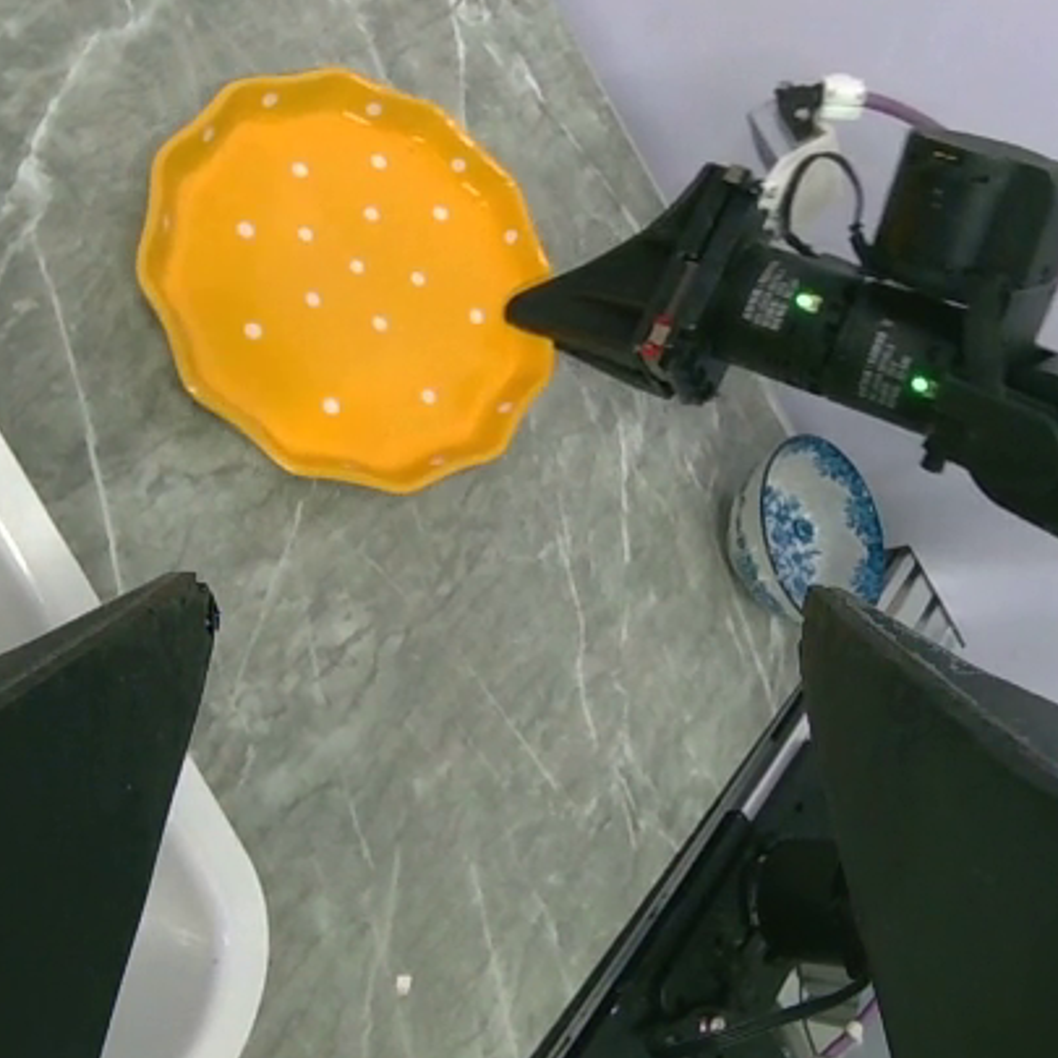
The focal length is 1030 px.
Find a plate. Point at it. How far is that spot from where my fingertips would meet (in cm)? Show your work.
Where the fingertips would meet: pixel (504, 604), depth ≈ 14.9 cm
Plate: pixel (348, 275), depth ≈ 47.2 cm
Ahead = object depth - fingertip depth = 47.2 - 14.9 = 32.3 cm
Right of the fingertips ≈ -8.5 cm
Down from the fingertips ≈ -11.3 cm
Straight-line distance = √(ahead² + right² + down²) = √(32.3² + (-8.5)² + (-11.3)²) = 35.3 cm
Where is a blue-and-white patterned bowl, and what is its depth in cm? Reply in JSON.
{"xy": [811, 523], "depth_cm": 64.5}
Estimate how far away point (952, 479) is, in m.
0.712
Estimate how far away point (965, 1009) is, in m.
0.089
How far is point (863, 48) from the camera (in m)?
0.598
